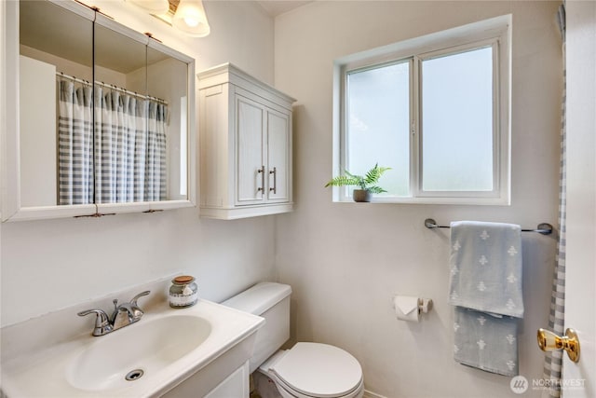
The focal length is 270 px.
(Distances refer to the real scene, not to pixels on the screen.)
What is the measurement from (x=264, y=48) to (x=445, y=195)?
1527 mm

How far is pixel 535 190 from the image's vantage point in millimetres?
1265

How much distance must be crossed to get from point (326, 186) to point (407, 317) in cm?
87

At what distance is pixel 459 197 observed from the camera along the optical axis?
1512 mm

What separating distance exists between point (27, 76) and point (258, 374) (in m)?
1.64

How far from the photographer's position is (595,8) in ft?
1.57

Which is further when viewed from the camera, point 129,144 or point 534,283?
point 534,283

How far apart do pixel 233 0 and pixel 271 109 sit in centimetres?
70

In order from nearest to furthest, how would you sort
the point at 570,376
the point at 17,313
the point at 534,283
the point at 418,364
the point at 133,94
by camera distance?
the point at 570,376
the point at 17,313
the point at 133,94
the point at 534,283
the point at 418,364

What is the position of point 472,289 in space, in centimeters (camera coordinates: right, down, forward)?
(84, 44, 132)

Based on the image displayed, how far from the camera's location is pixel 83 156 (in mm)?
923

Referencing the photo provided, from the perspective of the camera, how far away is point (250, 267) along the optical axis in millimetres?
1770

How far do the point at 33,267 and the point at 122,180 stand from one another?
382 millimetres

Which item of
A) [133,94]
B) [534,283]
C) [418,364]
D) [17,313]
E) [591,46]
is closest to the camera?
[591,46]

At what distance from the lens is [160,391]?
2.40ft

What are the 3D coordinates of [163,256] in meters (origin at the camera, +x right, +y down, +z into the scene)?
(-0.62, 0.27, 1.26)

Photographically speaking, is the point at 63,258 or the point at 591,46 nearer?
the point at 591,46

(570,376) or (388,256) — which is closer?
(570,376)

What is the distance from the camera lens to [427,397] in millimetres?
1523

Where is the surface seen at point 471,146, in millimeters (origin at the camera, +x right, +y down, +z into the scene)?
(948, -285, 1488)

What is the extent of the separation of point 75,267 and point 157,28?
1044mm

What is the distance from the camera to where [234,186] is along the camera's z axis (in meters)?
1.35

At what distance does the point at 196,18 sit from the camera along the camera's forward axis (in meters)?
1.21
